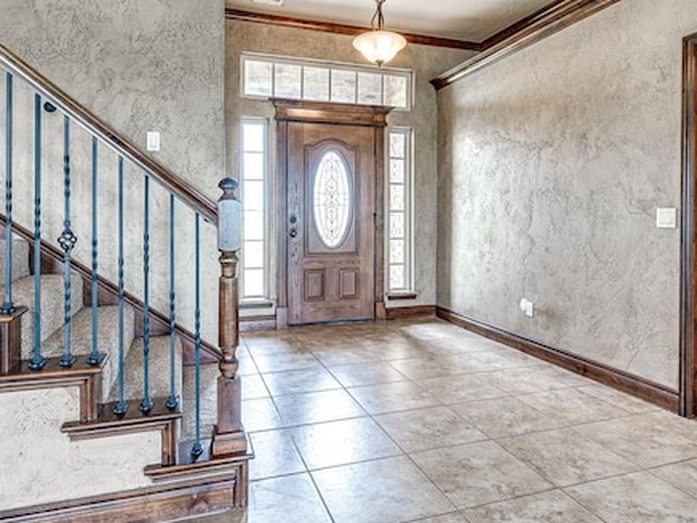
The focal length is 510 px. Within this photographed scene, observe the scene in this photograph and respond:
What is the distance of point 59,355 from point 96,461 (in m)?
0.42

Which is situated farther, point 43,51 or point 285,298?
point 285,298

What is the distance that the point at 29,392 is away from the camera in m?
1.85

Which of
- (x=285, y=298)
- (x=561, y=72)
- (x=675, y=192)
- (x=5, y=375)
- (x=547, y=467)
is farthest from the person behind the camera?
(x=285, y=298)

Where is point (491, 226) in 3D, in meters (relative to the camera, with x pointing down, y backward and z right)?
(-0.34, -4.85, 1.37)

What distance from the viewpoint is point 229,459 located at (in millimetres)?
2098

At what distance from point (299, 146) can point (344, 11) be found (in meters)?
1.41

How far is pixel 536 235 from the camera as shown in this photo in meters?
4.22

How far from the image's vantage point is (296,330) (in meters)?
5.30

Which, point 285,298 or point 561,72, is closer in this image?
point 561,72

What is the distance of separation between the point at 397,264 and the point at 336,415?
3.00m

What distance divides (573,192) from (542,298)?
907mm

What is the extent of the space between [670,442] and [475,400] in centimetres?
106

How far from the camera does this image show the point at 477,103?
4982mm

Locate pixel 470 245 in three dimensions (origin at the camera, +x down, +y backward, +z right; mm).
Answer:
(-171, -5223, 1256)

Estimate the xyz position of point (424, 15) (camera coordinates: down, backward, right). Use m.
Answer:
(-2.50, -5.04, 0.77)

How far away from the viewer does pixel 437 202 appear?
5.86 meters

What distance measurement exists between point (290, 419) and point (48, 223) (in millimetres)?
1890

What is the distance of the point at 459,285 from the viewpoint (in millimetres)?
5451

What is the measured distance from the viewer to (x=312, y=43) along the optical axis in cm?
527

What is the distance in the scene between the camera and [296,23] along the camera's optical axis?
16.9ft

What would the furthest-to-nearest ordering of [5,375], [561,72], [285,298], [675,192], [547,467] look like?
[285,298], [561,72], [675,192], [547,467], [5,375]

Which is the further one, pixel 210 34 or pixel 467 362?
pixel 467 362
